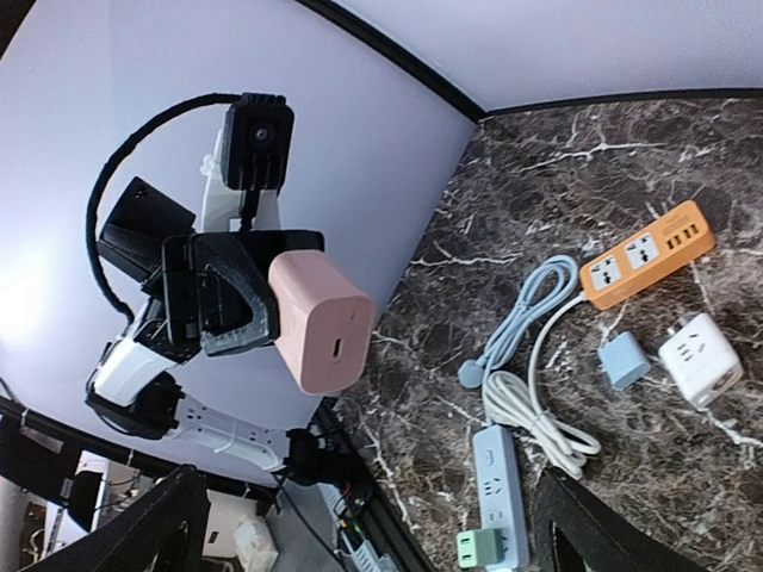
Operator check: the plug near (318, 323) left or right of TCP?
left
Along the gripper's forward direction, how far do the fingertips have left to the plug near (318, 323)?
5.6 cm
